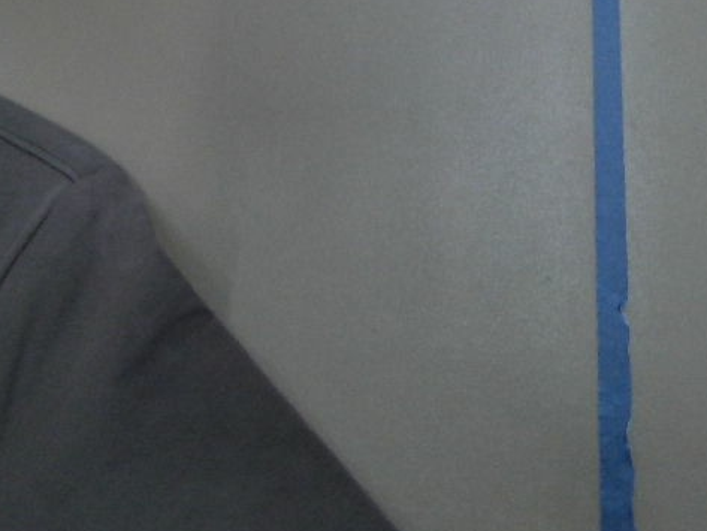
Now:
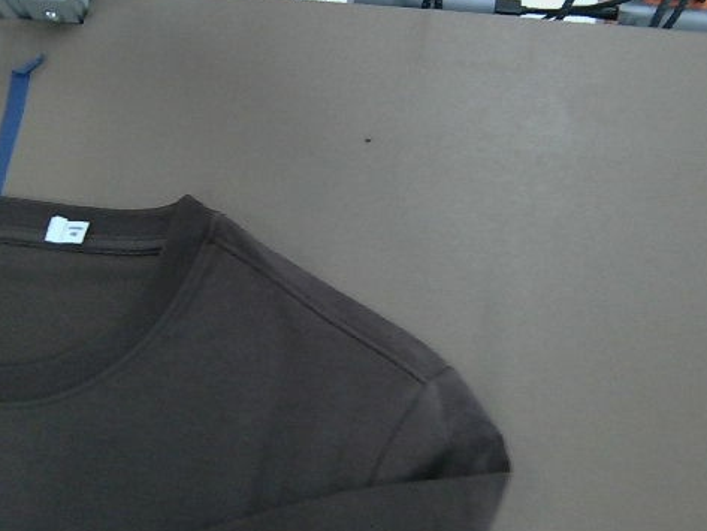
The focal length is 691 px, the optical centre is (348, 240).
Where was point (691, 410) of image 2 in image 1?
[455, 221]
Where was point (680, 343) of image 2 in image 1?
[448, 143]
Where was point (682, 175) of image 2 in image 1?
out of view
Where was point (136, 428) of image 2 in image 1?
out of view
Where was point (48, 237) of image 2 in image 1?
out of view
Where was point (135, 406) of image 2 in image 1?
out of view
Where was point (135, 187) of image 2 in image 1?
out of view
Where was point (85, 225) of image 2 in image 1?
out of view
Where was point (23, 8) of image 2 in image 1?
out of view
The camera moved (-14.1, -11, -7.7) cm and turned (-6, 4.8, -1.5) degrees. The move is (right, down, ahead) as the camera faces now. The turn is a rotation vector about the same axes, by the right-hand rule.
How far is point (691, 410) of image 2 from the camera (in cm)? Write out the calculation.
Same point in image 1: (455, 221)
Lens distortion: small
Corrected for the turn = (455, 221) rotated by (6, -4.8, 1.5) degrees = (398, 151)
Disparity in x = 398 − 691 = -293 px
Pixels from centre = 398 − 348 = 50 px
Depth = (focal length × move right − pixels from centre × move ahead) ÷ disparity = (691 × (-14.1) − 50 × (-7.7)) ÷ (-293) = (-9743.1 − (-385)) ÷ (-293) = -9358.1 ÷ (-293) = 31.9 cm
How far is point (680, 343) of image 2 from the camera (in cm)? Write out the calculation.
Same point in image 1: (448, 143)
Lens distortion: small
Corrected for the turn = (448, 143) rotated by (6, -4.8, 1.5) degrees = (394, 71)
Disparity in x = 394 − 680 = -286 px
Pixels from centre = 394 − 348 = 46 px
Depth = (focal length × move right − pixels from centre × move ahead) ÷ disparity = (691 × (-14.1) − 46 × (-7.7)) ÷ (-286) = (-9743.1 − (-354.2)) ÷ (-286) = -9388.9 ÷ (-286) = 32.8 cm
